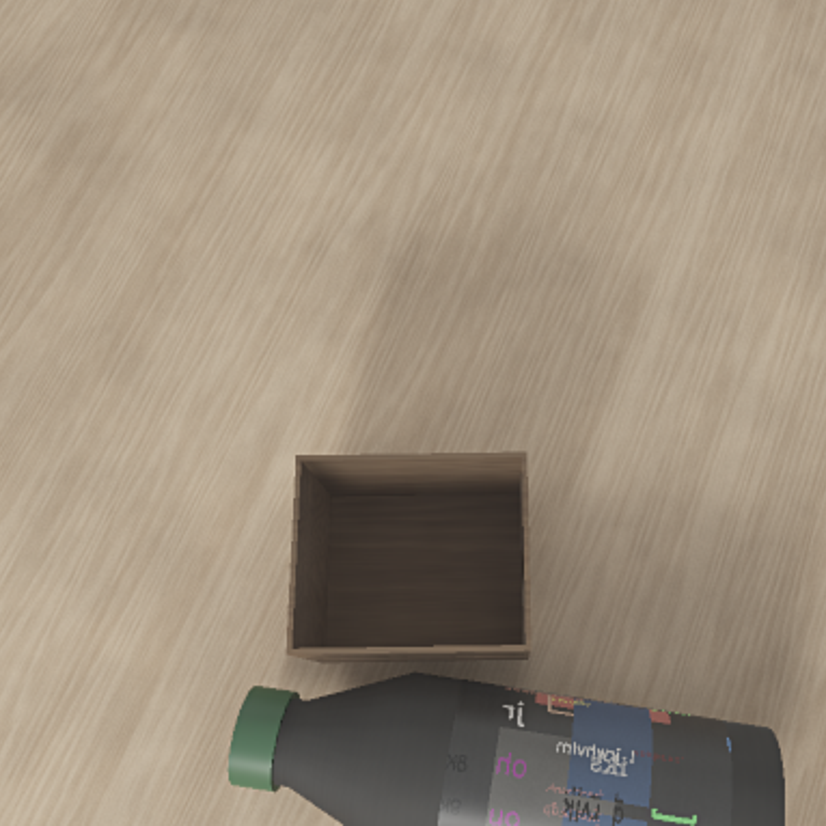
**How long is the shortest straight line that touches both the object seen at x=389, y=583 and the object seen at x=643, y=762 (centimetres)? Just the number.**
0.4

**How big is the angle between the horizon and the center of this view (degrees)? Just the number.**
72

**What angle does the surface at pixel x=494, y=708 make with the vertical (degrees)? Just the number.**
42

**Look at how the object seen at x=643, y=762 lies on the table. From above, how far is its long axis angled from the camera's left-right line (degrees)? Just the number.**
10

